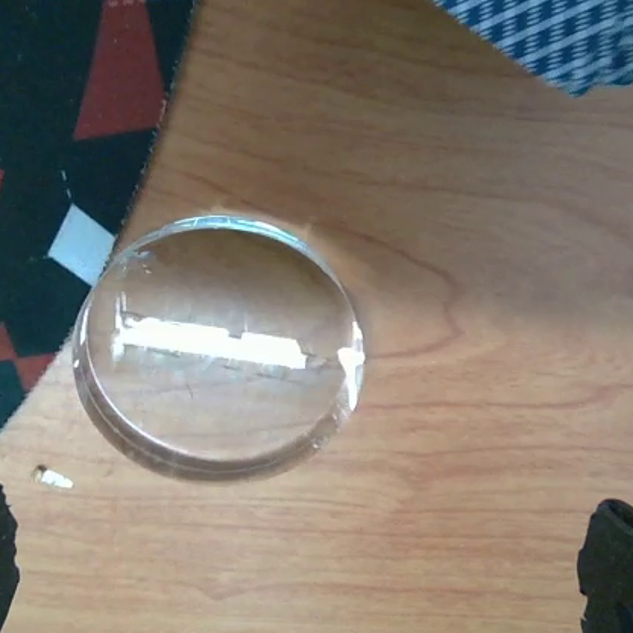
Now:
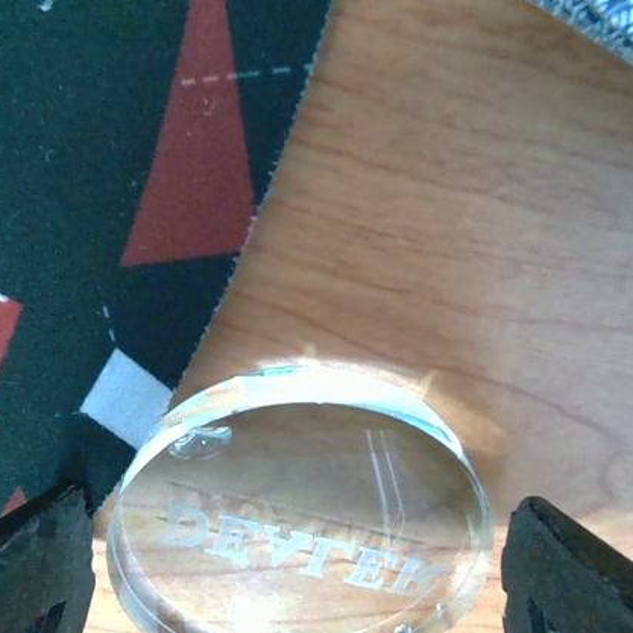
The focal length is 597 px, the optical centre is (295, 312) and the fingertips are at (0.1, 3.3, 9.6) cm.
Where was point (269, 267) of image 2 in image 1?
[180, 144]
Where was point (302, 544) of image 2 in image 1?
[222, 360]
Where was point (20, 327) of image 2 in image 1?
[2, 188]
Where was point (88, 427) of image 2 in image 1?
[54, 268]
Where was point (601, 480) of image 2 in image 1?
[448, 317]
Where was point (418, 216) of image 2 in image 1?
[282, 102]
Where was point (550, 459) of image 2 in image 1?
[405, 297]
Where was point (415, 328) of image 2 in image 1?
[289, 190]
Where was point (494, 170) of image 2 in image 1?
[332, 68]
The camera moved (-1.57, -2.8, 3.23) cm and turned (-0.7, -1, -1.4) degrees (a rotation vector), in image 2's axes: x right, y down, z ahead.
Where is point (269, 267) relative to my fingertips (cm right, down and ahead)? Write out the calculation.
Same point in image 1: (180, 144)
Lens distortion: small
Without the rotation = (180, 144) rotated by (0.7, 1, 1.4) degrees = (195, 134)
Shift in y = 134 − 267 = -133 px
Pixels from centre = 134 − 312 = -178 px
Depth = (focal length × move down − pixels from centre × move ahead) ÷ shift = (597 × (-2.8) − (-178) × 3.23) ÷ (-133) = (-1671.6 − (-574.94)) ÷ (-133) = -1096.66 ÷ (-133) = 8.2 cm
Right of the camera = (x − centre x) × depth ÷ focal length = (269 − 295) × 8.2 ÷ 597 = -0.4 cm
Down from the camera = (y − centre y) × depth ÷ focal length = (267 − 312) × 8.2 ÷ 597 = -0.6 cm
From the fingertips = (right, down, depth) − fingertips = (-0.4, -0.6, 8.2) − (0.1, 3.3, 9.6) = (-0.5, -3.9, -1.4) cm
Between the fingers? no
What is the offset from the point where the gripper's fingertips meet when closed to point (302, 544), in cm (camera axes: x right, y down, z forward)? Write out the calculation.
Same point in image 1: (222, 360)
Lens distortion: small
Without the rotation = (222, 360) rotated by (0.7, 1, 1.4) degrees = (232, 351)
Shift in y = 351 − 544 = -193 px
Pixels from centre = 351 − 312 = 39 px
Depth = (focal length × move down − pixels from centre × move ahead) ÷ shift = (597 × (-2.8) − 39 × 3.23) ÷ (-193) = (-1671.6 − 125.97) ÷ (-193) = -1797.57 ÷ (-193) = 9.3 cm
Right of the camera = (x − centre x) × depth ÷ focal length = (302 − 295) × 9.3 ÷ 597 = 0.1 cm
Down from the camera = (y − centre y) × depth ÷ focal length = (544 − 312) × 9.3 ÷ 597 = 3.6 cm
From the fingertips = (right, down, depth) − fingertips = (0.1, 3.6, 9.3) − (0.1, 3.3, 9.6) = (0.0, 0.3, -0.3) cm
Between the fingers? yes
